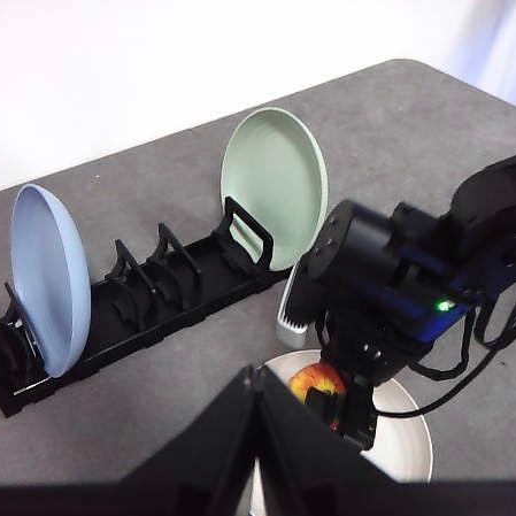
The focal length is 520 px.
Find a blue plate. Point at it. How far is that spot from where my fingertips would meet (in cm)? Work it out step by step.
Where the fingertips would meet: at (255, 381), depth ≈ 13.3 cm
Blue plate: at (48, 258), depth ≈ 57.2 cm
Ahead = object depth - fingertip depth = 57.2 - 13.3 = 43.9 cm
Right of the fingertips ≈ -22.6 cm
Down from the fingertips ≈ -4.7 cm
Distance = sqrt(ahead^2 + right^2 + down^2) = sqrt(43.9^2 + (-22.6)^2 + (-4.7)^2) = 49.6 cm
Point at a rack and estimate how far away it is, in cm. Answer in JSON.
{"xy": [151, 299], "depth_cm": 58.0}
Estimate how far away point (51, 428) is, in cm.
53.6
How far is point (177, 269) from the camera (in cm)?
66.8
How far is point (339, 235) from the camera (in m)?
0.33
